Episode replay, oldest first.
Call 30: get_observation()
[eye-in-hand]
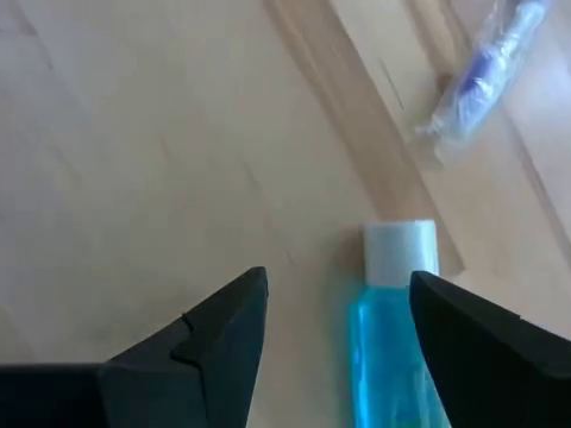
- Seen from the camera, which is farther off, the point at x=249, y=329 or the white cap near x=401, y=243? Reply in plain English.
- The white cap near x=401, y=243 is the more distant one.
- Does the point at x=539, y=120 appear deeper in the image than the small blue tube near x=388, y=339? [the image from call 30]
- Yes.
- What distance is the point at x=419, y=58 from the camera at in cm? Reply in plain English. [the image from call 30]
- The point at x=419, y=58 sits about 13.9 centimetres away.
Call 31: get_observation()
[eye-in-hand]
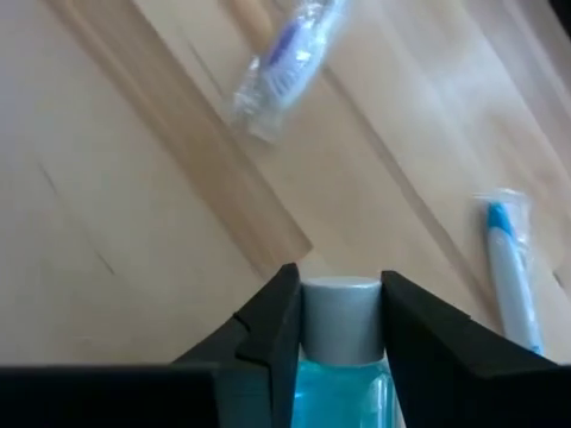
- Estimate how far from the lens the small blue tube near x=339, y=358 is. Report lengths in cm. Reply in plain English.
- The camera is 9.2 centimetres from the small blue tube near x=339, y=358.
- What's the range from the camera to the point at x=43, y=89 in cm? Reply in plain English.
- It's 11.8 centimetres away.
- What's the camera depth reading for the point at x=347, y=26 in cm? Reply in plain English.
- 15.3 centimetres or so.
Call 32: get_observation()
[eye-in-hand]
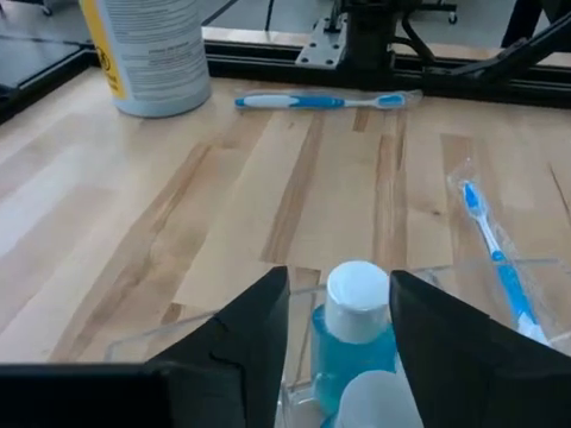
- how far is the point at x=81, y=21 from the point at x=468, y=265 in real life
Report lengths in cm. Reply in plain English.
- That's roughly 399.4 centimetres.
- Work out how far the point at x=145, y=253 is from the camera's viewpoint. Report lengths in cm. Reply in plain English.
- About 27.4 centimetres.
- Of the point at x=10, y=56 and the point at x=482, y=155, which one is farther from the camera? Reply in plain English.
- I think the point at x=10, y=56.
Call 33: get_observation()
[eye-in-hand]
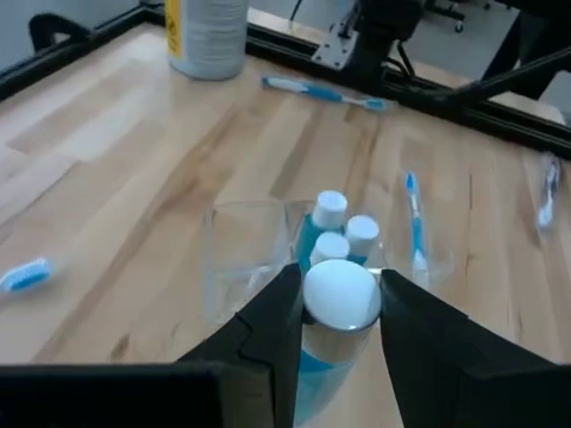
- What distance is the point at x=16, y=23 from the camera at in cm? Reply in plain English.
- Close to 222.8 centimetres.
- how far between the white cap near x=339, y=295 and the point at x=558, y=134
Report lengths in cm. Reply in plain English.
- Straight line: 64.8 centimetres.
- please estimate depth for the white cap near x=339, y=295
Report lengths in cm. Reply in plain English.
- The white cap near x=339, y=295 sits about 10.0 centimetres away.
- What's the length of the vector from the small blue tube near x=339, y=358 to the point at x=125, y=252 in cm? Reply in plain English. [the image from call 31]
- ~7.2 centimetres
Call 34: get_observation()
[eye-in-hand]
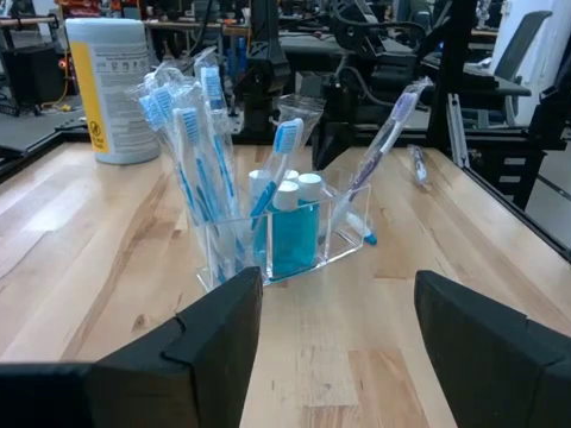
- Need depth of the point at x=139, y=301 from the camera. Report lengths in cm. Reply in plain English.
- Its depth is about 36.2 centimetres.
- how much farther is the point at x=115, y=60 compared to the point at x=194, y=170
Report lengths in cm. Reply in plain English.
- It's 27.7 centimetres farther away.
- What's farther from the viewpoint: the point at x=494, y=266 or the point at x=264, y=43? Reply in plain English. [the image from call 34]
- The point at x=264, y=43 is more distant.
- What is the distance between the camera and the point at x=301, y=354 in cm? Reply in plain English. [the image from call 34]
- Roughly 31.2 centimetres.
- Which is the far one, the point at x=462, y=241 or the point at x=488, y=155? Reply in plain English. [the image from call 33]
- The point at x=488, y=155 is the farther one.
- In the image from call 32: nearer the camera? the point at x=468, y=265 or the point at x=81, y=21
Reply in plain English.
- The point at x=468, y=265 is closer to the camera.
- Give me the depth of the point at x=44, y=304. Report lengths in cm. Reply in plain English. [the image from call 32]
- Its depth is about 24.5 centimetres.
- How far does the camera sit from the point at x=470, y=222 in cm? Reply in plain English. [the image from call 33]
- Approximately 43.2 centimetres.
